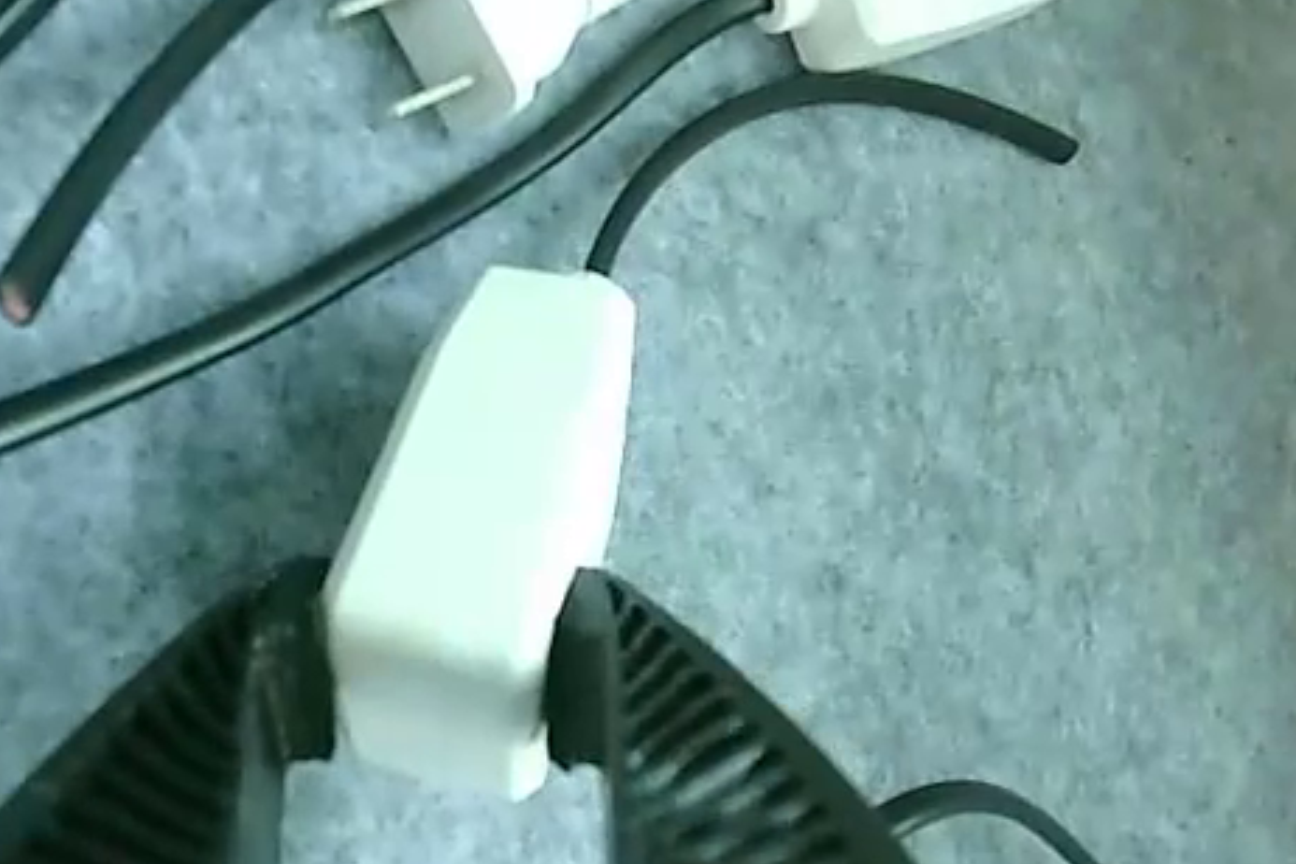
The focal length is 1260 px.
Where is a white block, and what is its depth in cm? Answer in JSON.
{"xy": [483, 489], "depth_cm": 11.5}
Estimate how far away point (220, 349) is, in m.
0.14
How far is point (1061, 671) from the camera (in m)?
0.21
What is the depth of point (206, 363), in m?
0.14
